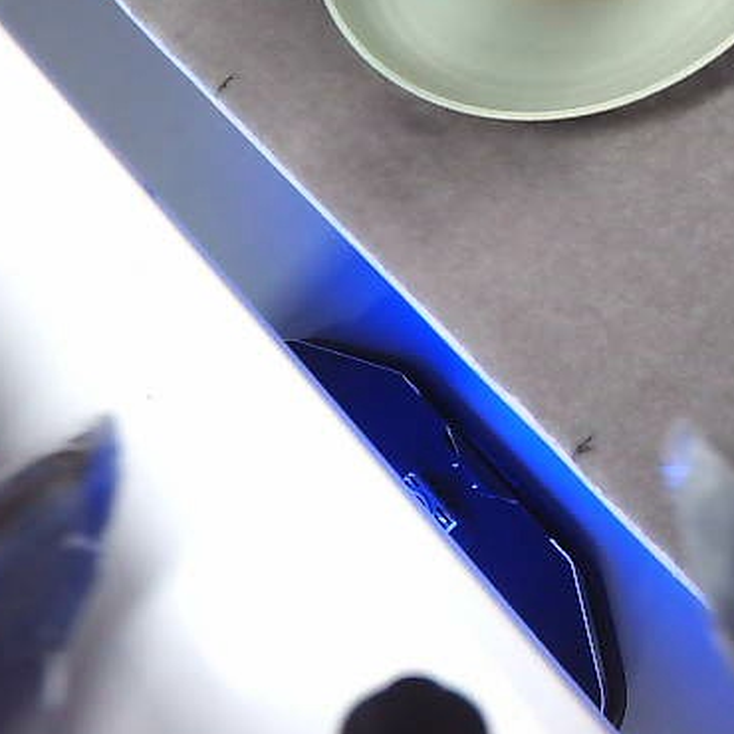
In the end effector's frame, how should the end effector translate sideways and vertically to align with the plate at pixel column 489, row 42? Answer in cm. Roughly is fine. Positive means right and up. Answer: [+4, +3]
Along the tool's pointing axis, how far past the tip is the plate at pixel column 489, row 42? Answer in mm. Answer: 264
